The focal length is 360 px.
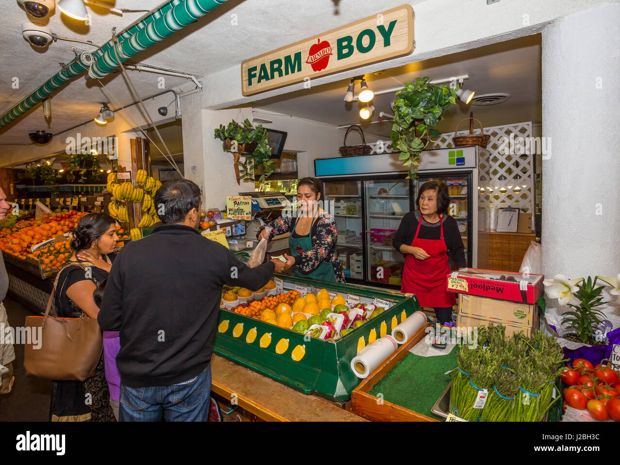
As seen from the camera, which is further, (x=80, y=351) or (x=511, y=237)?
(x=511, y=237)

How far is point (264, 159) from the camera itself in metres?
4.69

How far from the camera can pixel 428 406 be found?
65.6 inches

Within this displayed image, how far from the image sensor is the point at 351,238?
269 inches

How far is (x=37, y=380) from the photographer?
3812 millimetres

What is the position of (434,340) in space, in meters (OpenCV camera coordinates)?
(0.78, 0.67, 2.23)

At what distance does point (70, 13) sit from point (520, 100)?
5.92 metres

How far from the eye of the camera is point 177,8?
2261 millimetres

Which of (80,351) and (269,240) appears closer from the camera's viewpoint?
(80,351)

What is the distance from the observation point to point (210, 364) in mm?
2077

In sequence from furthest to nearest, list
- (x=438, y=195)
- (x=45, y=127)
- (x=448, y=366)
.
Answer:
(x=45, y=127)
(x=438, y=195)
(x=448, y=366)

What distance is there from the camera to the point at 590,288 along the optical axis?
6.55 feet

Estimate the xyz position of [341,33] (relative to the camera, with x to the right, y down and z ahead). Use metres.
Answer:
(0.26, -1.64, 2.95)

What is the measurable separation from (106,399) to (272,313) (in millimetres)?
1282

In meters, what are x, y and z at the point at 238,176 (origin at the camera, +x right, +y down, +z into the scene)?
(-0.97, -0.76, 4.81)

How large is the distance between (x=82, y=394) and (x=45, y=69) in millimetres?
3598

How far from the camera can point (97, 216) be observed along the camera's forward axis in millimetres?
2296

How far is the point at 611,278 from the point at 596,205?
436 millimetres

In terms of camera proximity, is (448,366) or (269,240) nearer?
(448,366)

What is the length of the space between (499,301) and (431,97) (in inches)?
69.2

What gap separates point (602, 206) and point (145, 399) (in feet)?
8.69

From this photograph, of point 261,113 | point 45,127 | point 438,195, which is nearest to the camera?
point 438,195
